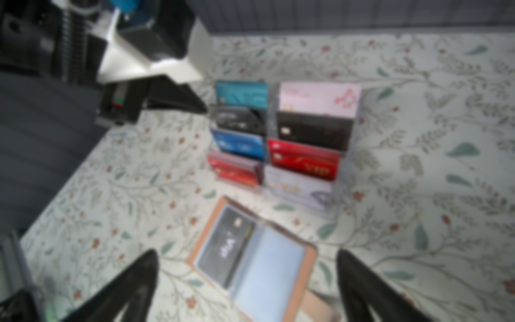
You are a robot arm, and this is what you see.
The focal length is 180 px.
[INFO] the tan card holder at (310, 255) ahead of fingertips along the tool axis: 86 millimetres
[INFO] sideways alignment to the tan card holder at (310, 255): 79 millimetres right
